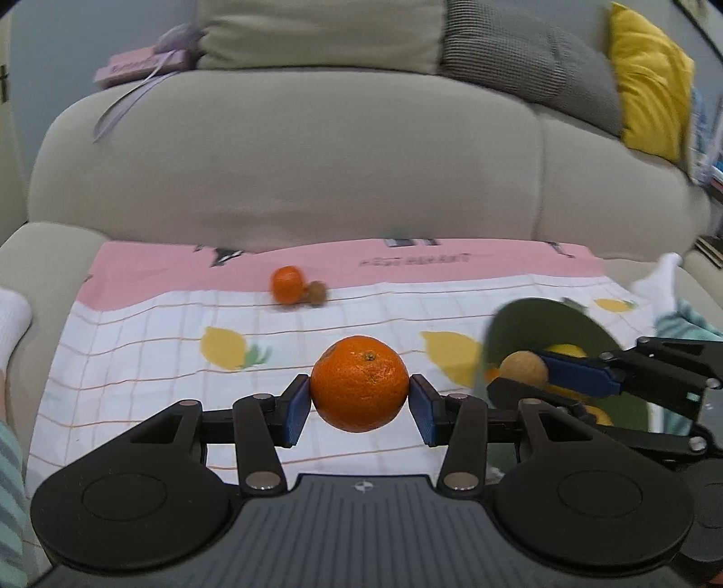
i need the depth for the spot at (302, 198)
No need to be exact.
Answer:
roughly 48 centimetres
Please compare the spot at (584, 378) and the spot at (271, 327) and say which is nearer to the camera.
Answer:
the spot at (584, 378)
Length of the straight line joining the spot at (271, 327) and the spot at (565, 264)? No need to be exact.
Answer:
roughly 49 centimetres
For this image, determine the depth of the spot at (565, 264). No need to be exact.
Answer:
roughly 52 centimetres
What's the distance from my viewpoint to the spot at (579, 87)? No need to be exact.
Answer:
roughly 48 centimetres
